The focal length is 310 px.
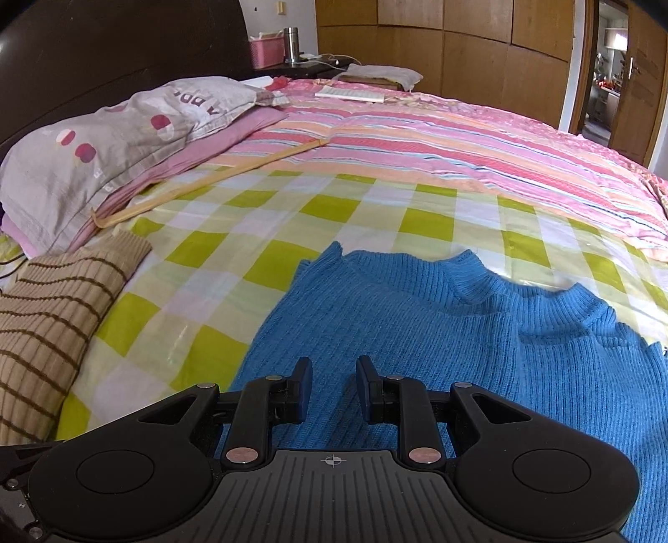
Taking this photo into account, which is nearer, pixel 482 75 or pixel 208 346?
pixel 208 346

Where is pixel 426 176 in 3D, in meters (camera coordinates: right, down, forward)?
(0.134, -0.162, 0.423)

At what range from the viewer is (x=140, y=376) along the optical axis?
0.659 feet

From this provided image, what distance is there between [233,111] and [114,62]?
1.529 ft

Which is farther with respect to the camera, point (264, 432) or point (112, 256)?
point (112, 256)

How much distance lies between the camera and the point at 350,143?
55.1 cm

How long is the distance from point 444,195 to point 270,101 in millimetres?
546

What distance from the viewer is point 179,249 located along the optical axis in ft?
1.028

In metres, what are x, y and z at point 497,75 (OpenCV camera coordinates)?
(1.031, -1.337, 1.426)

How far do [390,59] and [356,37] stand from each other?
283mm

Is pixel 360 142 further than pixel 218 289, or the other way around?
pixel 360 142

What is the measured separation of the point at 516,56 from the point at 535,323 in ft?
6.723

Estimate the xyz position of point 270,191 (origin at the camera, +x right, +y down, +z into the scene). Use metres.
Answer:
(-0.087, -0.131, 0.404)

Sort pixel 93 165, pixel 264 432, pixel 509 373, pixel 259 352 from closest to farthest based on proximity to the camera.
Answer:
1. pixel 264 432
2. pixel 509 373
3. pixel 259 352
4. pixel 93 165

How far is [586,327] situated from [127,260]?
0.438 m

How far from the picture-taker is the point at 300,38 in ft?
5.013

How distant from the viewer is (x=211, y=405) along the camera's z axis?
3.05 inches

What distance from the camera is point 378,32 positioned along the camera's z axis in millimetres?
1514

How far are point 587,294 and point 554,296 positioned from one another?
3.7cm

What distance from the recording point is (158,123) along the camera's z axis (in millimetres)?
443

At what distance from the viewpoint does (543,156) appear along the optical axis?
0.523 m

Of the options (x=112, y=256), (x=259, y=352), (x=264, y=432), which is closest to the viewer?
(x=264, y=432)

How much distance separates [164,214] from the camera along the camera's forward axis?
0.374m
